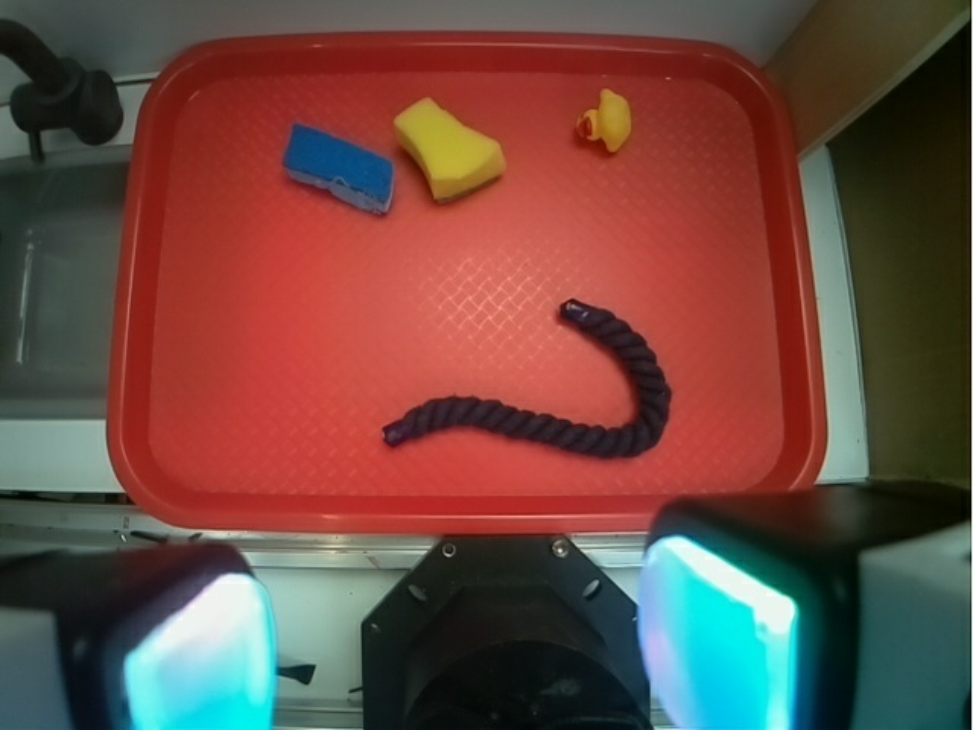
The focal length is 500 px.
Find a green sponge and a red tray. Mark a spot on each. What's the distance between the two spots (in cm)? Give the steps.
Green sponge: at (447, 149), depth ≈ 27.1 cm
Red tray: at (167, 380), depth ≈ 28.8 cm
Difference in the image plane ≈ 20.8 cm
Depth difference = 28.8 − 27.1 = 1.7 cm
Straight-line distance = √(difference in the image plane² + depth difference²) = √(20.8² + 1.7²) = 20.9 cm
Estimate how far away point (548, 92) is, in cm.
30.8
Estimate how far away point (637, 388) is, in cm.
28.2
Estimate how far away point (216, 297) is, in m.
0.293
